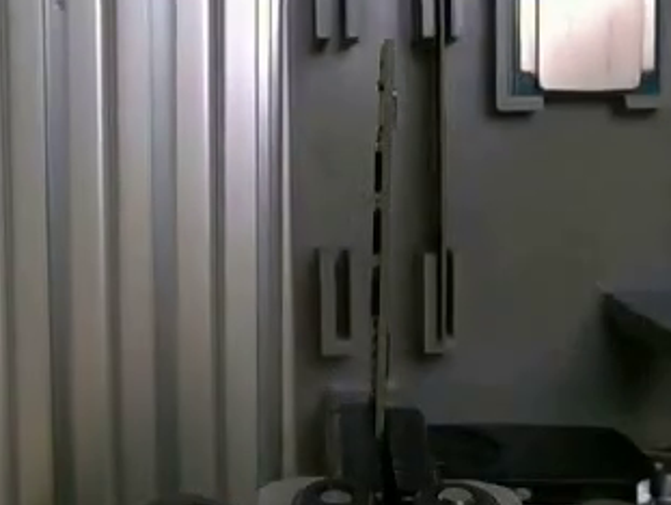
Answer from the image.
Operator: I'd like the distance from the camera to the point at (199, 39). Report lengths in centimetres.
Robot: 30.7
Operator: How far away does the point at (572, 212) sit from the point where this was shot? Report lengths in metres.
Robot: 0.317
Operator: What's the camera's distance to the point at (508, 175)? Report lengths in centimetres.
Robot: 31.3
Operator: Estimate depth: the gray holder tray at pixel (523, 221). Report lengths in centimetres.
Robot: 31.6
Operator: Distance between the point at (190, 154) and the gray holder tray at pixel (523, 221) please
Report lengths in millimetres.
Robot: 125
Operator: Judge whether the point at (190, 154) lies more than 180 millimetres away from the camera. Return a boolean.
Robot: true
